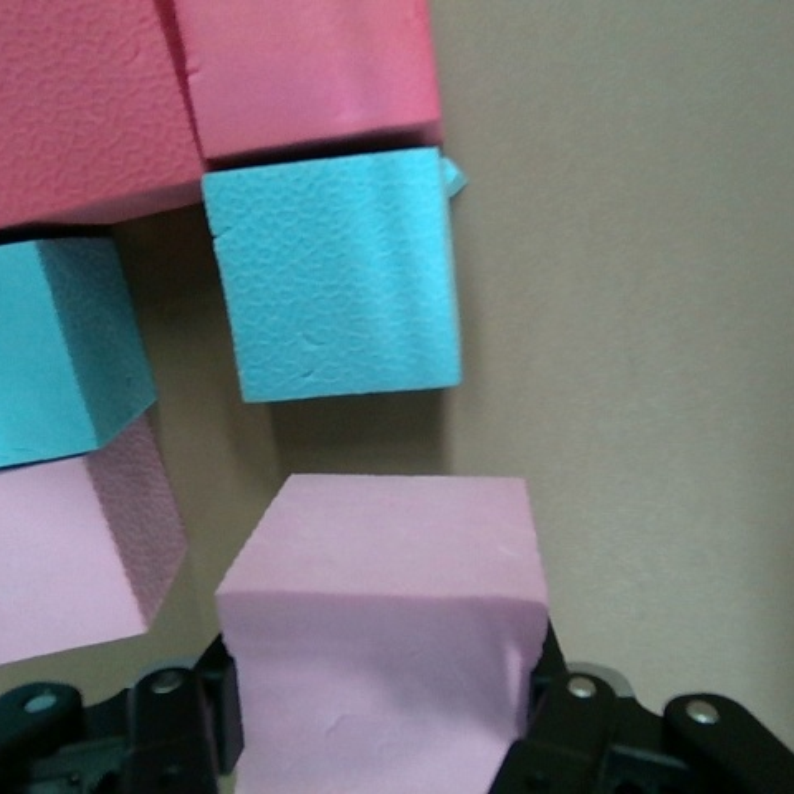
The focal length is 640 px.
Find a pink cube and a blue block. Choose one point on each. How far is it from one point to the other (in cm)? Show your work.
Pink cube: at (285, 73), depth ≈ 14.9 cm
Blue block: at (333, 247), depth ≈ 15.8 cm
Difference in the image plane ≈ 4.0 cm
Depth difference = 15.8 - 14.9 = 0.9 cm
Total distance = √(difference in the image plane² + depth difference²) = √(4.0² + 0.9²) = 4.1 cm
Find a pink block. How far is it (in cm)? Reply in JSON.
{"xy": [45, 558], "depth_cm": 18.3}
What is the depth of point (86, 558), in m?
0.185
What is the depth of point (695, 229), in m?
0.210
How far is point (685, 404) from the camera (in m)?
0.226
